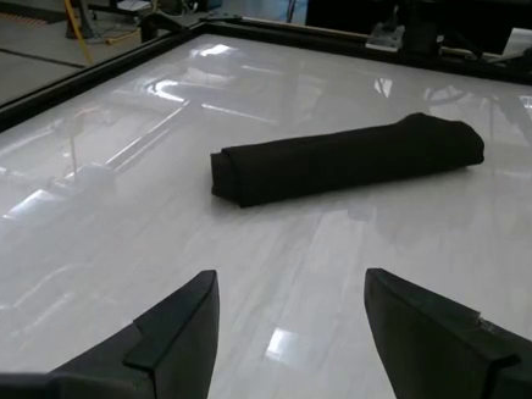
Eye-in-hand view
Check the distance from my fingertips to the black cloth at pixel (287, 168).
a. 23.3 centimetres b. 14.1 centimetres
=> a
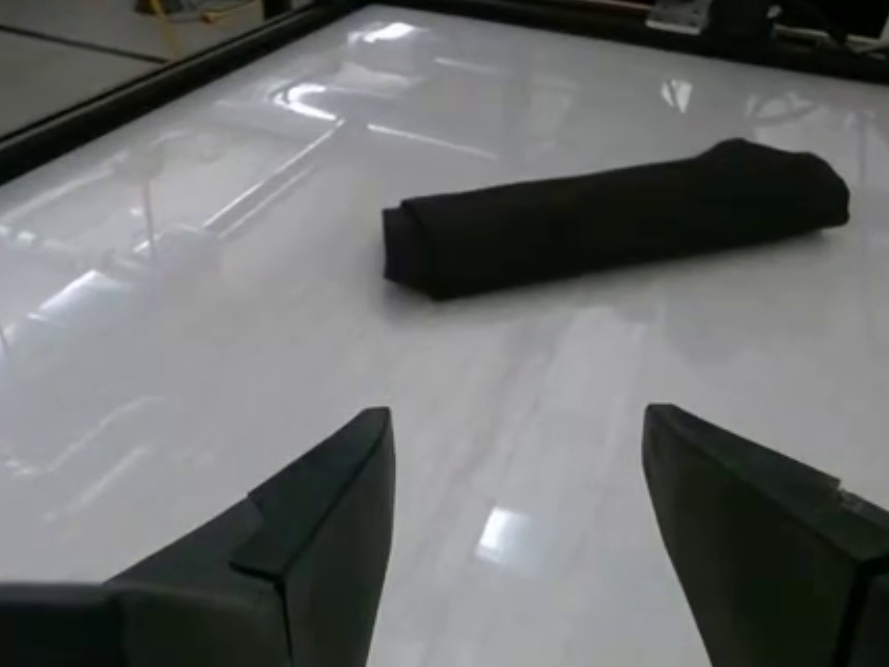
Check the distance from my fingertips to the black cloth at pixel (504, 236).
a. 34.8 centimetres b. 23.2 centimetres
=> b
